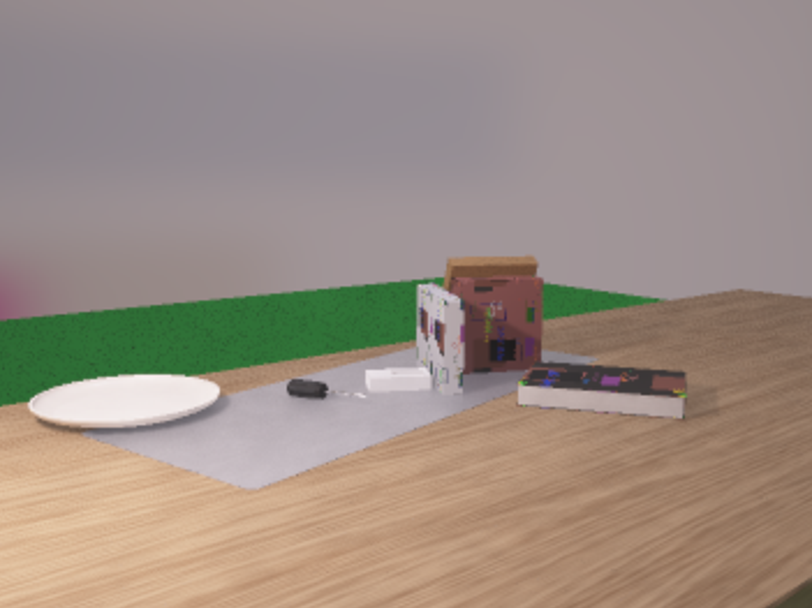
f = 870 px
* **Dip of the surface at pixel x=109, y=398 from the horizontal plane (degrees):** 2
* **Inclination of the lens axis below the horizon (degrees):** 9
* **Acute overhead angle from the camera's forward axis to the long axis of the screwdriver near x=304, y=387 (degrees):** 65
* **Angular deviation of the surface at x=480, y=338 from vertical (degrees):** 0
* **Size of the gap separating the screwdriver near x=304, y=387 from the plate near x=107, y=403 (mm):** 76
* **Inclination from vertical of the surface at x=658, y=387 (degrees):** 88
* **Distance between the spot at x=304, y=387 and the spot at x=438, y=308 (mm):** 181
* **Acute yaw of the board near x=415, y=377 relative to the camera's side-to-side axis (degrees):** 9
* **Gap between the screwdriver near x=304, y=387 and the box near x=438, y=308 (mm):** 95
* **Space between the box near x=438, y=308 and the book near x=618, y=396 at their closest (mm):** 69
